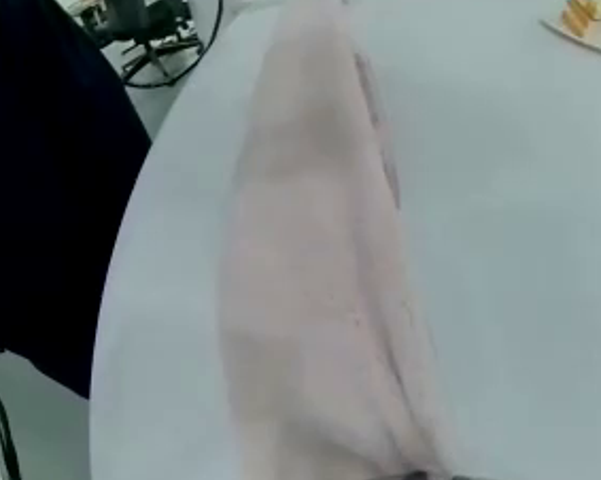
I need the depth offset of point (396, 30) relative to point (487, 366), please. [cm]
It's 25.0 cm deeper.
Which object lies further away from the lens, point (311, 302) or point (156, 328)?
Point (156, 328) is the farther one.
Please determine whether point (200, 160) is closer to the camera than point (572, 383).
nope
